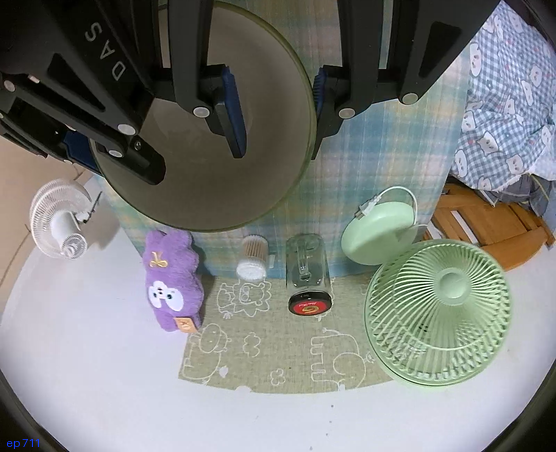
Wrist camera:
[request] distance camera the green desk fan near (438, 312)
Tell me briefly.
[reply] Estimated at 15.1 centimetres.
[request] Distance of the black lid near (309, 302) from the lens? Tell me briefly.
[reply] About 30.3 centimetres.
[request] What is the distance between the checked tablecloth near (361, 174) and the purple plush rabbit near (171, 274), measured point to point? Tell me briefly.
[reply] Looks like 38.2 centimetres.
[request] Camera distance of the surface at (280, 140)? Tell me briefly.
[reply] 10.3 centimetres.
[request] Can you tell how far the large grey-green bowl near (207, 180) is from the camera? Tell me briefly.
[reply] Close to 12.8 centimetres.
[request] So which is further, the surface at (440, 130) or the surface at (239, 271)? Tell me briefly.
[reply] The surface at (239, 271) sits farther back.
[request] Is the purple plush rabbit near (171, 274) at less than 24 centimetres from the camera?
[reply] no
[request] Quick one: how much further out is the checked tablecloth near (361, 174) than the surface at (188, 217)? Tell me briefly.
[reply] My estimate is 19.5 centimetres.
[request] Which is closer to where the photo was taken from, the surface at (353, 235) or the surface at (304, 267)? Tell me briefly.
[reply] That's the surface at (304, 267).
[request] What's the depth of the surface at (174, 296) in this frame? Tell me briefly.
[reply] Its depth is about 35.5 centimetres.
